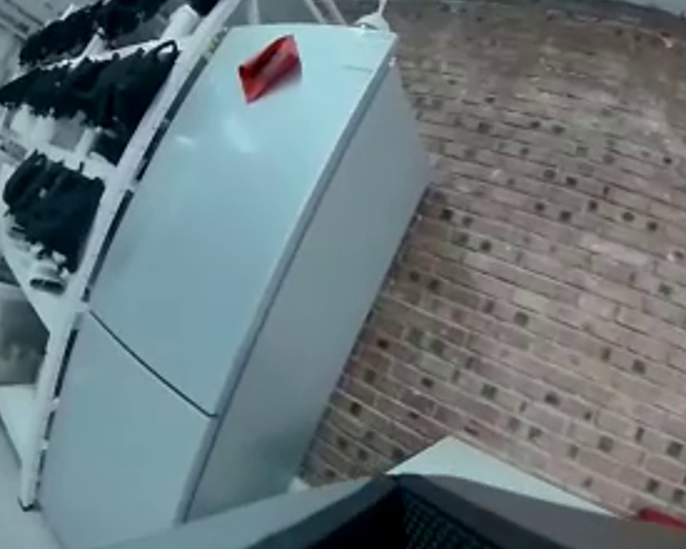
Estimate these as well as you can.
Find the real distance, not the image one, between the shelf rack at [76, 160] and pixel [540, 3]. Use inches. Return JSON.
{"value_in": 73.0}
checking depth order, pixel [679, 205] or pixel [540, 3] nearer the camera? Return JSON.
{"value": "pixel [679, 205]"}
Along the viewing direction, how far away is pixel [532, 410]? Use inches. Return JSON.
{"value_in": 36.8}
How far does the shelf rack at [76, 160] lie from the point of view of this shot? Use inches. Return JSON.
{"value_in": 44.6}
